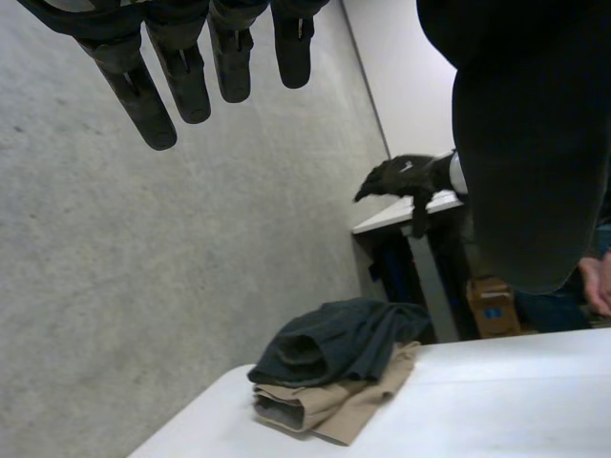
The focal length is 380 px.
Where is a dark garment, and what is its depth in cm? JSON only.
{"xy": [342, 341], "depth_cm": 54.5}
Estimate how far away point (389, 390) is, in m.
0.538
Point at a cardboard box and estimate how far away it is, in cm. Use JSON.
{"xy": [489, 295], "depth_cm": 166.1}
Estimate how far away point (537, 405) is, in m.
0.442
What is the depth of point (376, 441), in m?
0.472
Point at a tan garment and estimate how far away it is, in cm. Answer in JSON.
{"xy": [336, 410], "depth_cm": 52.2}
